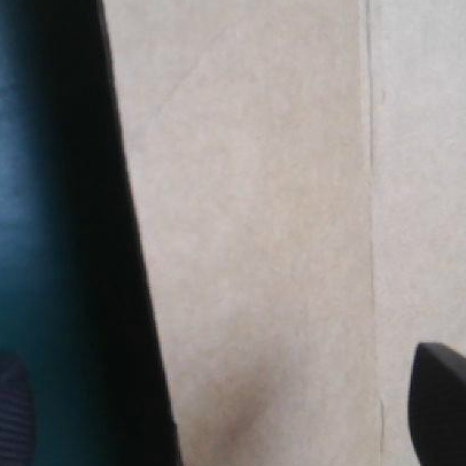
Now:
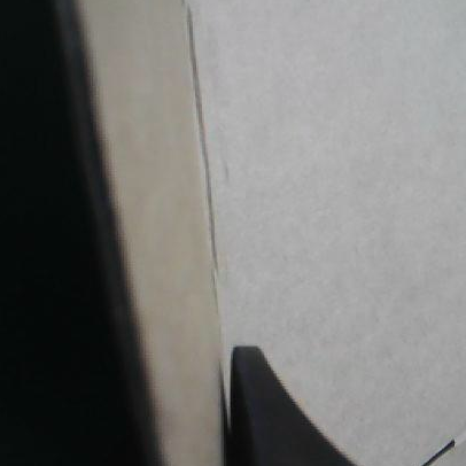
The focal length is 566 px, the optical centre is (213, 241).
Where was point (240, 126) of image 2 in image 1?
[396, 57]
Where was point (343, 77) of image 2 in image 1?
out of view
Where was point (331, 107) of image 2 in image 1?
[463, 48]
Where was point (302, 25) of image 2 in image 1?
out of view
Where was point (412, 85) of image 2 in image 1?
out of view
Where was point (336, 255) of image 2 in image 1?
[461, 180]
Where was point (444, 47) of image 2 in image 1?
out of view
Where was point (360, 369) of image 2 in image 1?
out of view
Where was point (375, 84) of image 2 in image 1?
out of view
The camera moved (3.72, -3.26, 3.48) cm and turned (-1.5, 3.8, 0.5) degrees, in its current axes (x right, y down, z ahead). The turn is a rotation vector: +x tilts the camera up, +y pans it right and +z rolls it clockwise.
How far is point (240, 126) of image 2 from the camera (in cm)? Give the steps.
In image 1: (396, 57)
Lens distortion: small
With the camera's turn undone = (396, 57) rotated by (1.5, -3.8, -0.5) degrees = (355, 43)
Disparity in x = 355 − 240 = 115 px
Pixels from centre = 355 − 213 = 142 px
Depth = (focal length × move right − pixels from centre × move ahead) ÷ disparity = (566 × 3.72 − 142 × 3.48) ÷ 115 = (2105.52 − 494.16) ÷ 115 = 1611.36 ÷ 115 = 14.0 cm
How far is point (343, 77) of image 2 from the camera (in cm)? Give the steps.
In image 1: out of view, so can't triangulate
Estimated depth ≈ 16.4 cm
